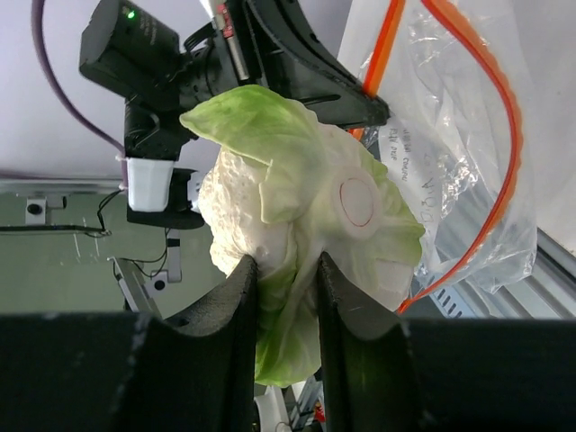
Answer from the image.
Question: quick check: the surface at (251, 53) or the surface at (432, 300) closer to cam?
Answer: The surface at (251, 53)

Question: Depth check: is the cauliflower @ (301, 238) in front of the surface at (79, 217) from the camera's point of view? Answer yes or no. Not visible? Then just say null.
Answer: Yes

